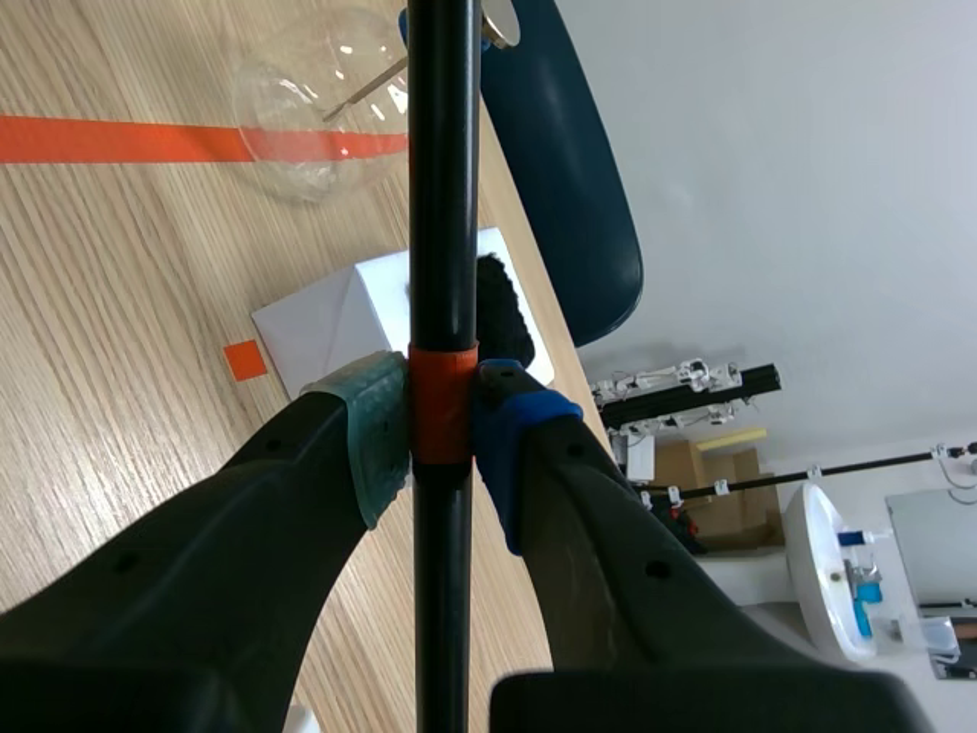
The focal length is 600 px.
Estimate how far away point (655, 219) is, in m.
1.587
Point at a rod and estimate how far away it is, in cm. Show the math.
Location: (444, 229)
Edges: (408, 366), (475, 366)
Span in pixels = 475 - 408 = 67 px
True span: about 1.3 cm
Depth = focal length * true span / span in pixels = 600 * 1.3 / 67 = 11.6 cm
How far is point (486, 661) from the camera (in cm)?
40.9
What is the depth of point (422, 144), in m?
0.104
